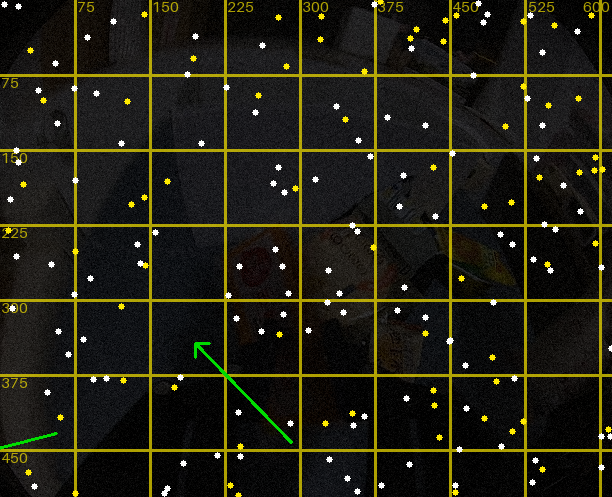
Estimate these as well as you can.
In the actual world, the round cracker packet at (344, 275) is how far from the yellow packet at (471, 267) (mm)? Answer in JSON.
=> {"value_mm": 142}
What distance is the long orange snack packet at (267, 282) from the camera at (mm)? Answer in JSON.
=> {"value_mm": 139}
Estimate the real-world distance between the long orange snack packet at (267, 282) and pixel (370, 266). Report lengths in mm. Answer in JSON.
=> {"value_mm": 72}
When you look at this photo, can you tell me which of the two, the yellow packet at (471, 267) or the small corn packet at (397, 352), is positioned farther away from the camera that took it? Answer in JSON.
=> {"value": "yellow packet"}
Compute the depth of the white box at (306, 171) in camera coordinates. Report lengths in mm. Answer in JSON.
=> {"value_mm": 152}
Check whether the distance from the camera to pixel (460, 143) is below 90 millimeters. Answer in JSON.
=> {"value": false}
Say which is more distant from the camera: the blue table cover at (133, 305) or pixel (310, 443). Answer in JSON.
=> {"value": "blue table cover at (133, 305)"}
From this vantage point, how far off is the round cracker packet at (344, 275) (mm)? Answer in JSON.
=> {"value_mm": 160}
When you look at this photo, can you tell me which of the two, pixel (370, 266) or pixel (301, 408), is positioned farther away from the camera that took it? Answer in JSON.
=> {"value": "pixel (370, 266)"}
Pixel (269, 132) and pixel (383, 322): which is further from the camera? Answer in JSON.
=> {"value": "pixel (383, 322)"}
